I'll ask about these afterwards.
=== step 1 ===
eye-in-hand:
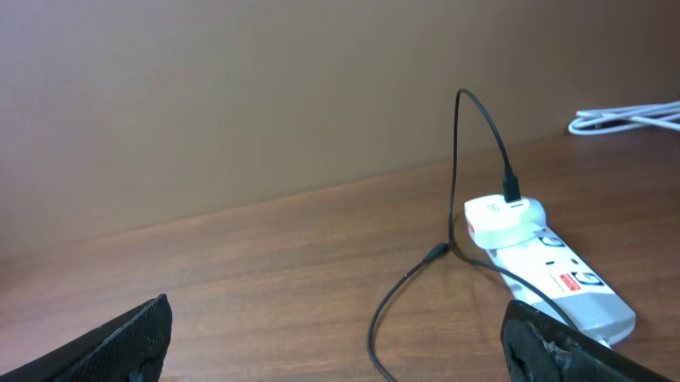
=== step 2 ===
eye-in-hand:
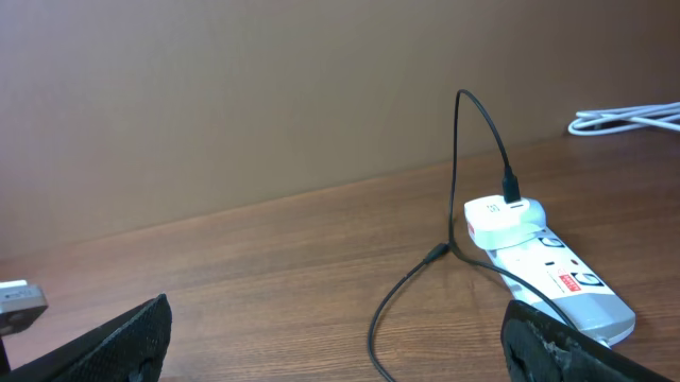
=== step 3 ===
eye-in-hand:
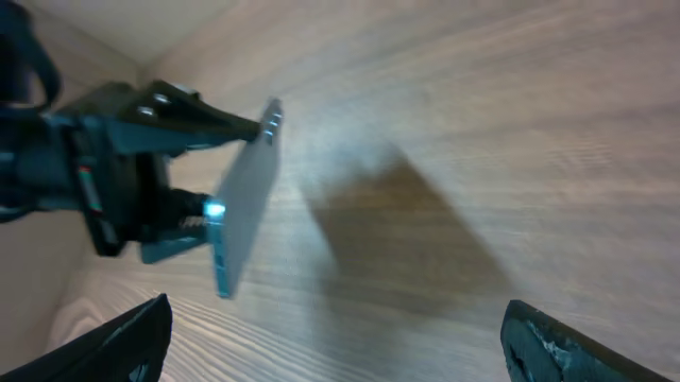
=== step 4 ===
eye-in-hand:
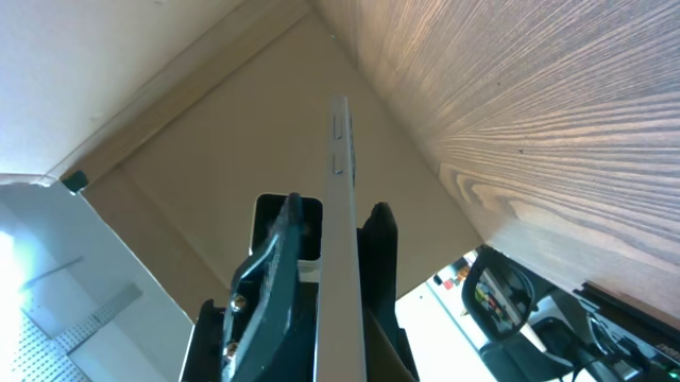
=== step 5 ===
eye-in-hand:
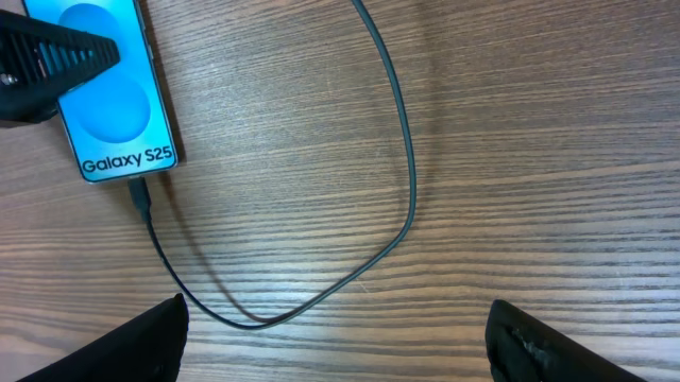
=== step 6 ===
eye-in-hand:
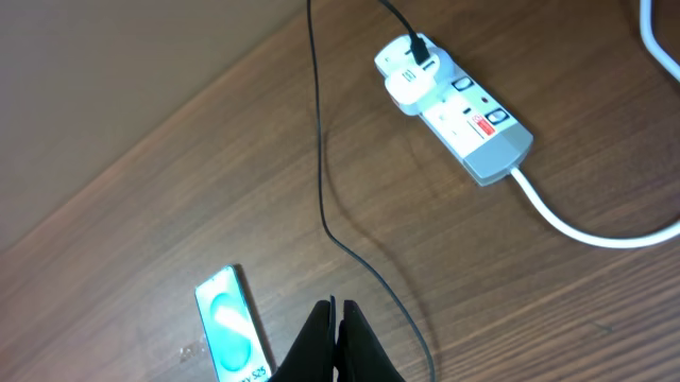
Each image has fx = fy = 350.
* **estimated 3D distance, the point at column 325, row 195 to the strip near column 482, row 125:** 190 mm
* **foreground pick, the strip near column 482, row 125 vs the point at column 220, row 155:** The strip near column 482, row 125
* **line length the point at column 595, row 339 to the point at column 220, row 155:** 483 mm
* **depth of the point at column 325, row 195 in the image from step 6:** 419 mm
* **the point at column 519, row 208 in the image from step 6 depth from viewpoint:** 329 mm
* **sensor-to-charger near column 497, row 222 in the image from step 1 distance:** 326 mm
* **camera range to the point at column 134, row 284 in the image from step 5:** 317 mm
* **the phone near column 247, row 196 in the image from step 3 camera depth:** 194 mm
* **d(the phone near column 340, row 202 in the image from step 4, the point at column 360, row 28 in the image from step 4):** 527 mm
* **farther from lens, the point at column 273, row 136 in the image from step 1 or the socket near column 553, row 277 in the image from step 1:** The point at column 273, row 136 in the image from step 1
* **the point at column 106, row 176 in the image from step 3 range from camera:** 188 mm
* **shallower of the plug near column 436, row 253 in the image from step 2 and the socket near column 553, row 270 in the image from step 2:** The socket
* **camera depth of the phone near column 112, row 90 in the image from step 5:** 247 mm
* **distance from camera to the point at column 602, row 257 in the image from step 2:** 325 mm
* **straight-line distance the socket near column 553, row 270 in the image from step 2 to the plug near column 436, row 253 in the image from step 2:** 121 mm
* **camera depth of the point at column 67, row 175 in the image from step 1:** 680 mm
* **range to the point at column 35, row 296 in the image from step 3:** 670 mm
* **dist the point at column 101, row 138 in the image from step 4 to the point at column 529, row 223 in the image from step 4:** 911 mm
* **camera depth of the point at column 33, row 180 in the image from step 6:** 584 mm
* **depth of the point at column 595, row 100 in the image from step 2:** 541 mm
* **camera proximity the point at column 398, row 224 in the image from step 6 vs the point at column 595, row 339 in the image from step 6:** The point at column 595, row 339 in the image from step 6
